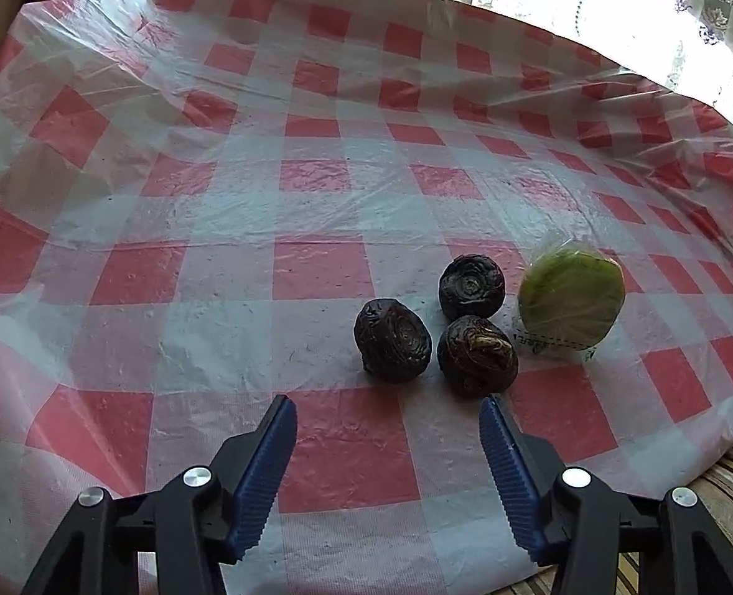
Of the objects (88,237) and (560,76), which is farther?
(560,76)

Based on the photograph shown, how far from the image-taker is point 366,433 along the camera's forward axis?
0.157m

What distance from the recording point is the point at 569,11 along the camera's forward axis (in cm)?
50.9

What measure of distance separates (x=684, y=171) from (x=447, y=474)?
602mm

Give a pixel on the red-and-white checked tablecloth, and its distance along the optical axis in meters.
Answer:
(321, 267), 0.224 meters

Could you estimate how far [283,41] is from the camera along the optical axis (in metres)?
0.416

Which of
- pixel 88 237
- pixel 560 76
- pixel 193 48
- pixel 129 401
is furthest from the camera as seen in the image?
pixel 560 76

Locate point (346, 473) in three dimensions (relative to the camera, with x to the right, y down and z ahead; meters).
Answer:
(-0.009, 0.071, 0.143)

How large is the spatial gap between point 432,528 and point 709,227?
0.570m

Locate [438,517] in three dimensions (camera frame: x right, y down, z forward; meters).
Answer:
(0.028, 0.087, 0.133)

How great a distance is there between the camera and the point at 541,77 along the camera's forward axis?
50.9 centimetres

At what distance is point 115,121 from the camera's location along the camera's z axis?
0.245m

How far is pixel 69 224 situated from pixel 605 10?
3.004 ft

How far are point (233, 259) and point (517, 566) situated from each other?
215 millimetres

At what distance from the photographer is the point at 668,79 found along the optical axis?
59.1 cm

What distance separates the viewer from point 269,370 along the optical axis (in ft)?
0.565

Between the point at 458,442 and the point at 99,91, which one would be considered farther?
the point at 99,91

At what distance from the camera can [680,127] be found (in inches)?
16.25
